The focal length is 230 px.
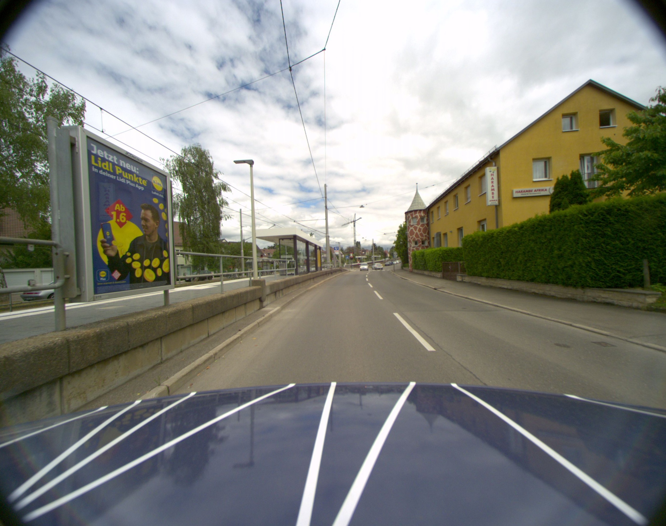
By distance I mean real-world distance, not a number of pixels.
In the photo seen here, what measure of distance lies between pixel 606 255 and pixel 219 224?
87.3 ft

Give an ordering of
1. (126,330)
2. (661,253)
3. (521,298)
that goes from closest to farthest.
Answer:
(126,330) < (661,253) < (521,298)

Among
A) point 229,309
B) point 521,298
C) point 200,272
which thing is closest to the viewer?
point 229,309

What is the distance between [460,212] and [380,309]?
17.6 meters

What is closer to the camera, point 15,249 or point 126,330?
point 126,330

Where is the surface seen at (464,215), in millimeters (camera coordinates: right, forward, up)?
(11468, 20634, 4463)

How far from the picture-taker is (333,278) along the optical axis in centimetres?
2528

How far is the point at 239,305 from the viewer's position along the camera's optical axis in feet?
19.0

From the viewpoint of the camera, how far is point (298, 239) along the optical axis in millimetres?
14579

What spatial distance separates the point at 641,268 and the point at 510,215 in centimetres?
976

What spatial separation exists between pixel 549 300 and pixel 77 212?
40.2 ft

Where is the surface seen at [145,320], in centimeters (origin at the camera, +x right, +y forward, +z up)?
(-284, 352, -83)

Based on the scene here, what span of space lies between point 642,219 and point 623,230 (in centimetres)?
39

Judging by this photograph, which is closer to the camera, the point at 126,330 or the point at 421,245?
the point at 126,330

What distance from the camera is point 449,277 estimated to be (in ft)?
60.7

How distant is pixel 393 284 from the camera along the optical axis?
17.6 m

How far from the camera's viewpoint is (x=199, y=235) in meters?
22.9

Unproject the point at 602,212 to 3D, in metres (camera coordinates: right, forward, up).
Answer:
(7.60, 6.63, 1.51)

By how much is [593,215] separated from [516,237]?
3100 mm

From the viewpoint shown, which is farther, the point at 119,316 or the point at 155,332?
the point at 119,316

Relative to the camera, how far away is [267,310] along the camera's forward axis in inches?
309

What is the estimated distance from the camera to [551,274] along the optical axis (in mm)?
8265

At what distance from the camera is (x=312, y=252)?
68.4 ft
